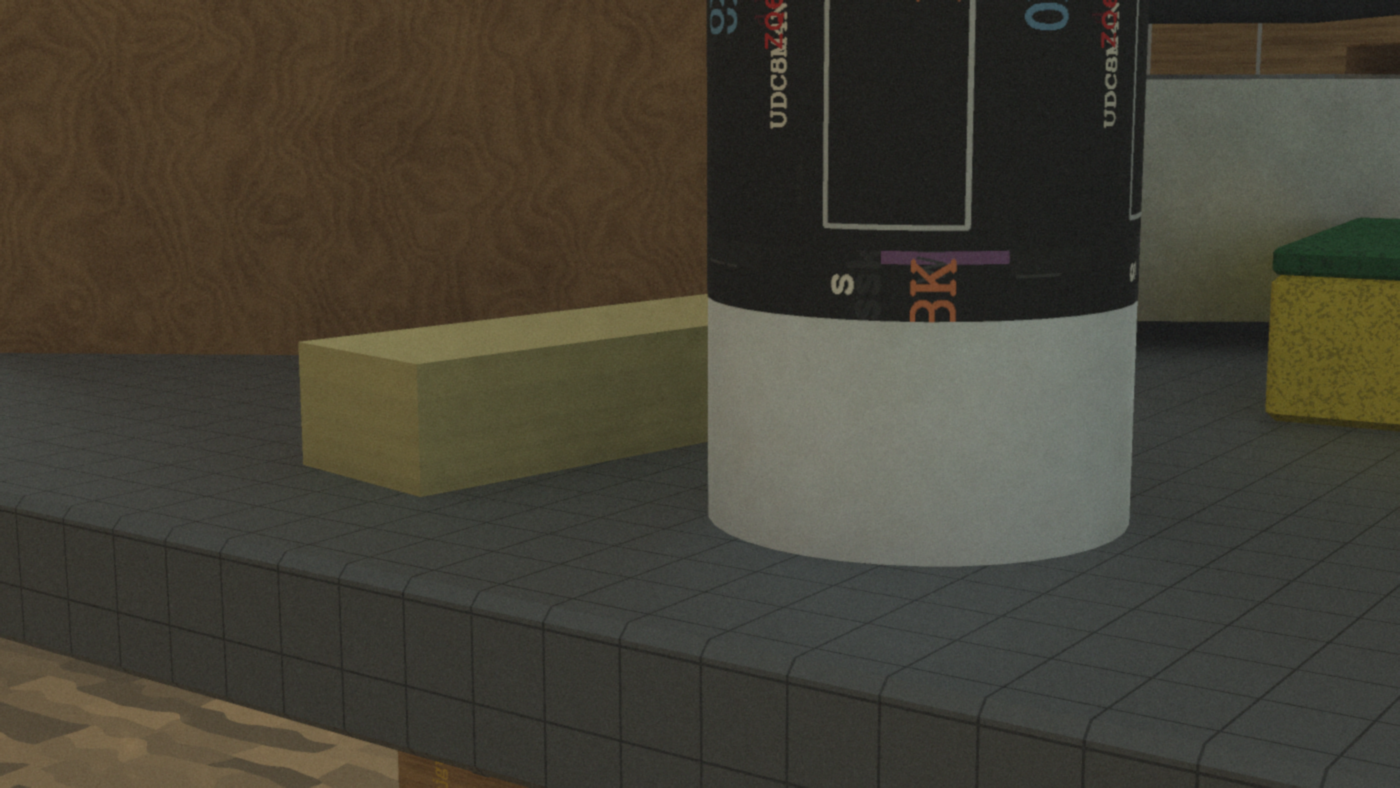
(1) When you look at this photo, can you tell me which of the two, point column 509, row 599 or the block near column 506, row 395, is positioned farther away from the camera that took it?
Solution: the block near column 506, row 395
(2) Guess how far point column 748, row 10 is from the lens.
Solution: I'd say 303 mm.
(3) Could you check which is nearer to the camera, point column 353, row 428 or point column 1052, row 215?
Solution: Closer: point column 1052, row 215
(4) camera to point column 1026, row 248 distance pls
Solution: Close to 296 mm.
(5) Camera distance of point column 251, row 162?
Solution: 522 mm or so.
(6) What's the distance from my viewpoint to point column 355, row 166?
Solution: It's 520 mm away.
